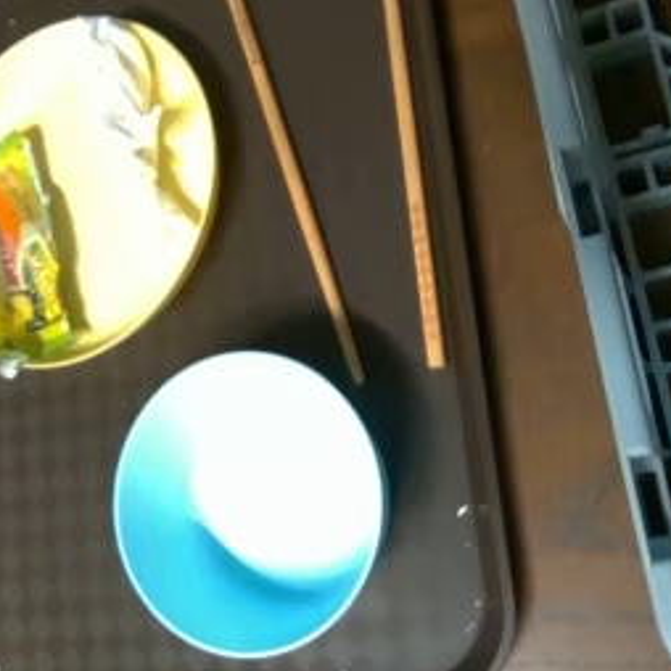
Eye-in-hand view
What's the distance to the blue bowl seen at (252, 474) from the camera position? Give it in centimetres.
38.2 centimetres

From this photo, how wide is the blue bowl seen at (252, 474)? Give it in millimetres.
113 millimetres

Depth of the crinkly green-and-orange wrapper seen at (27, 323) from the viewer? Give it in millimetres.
433 millimetres

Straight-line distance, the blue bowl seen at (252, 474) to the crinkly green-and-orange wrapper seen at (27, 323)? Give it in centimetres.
14.5 centimetres

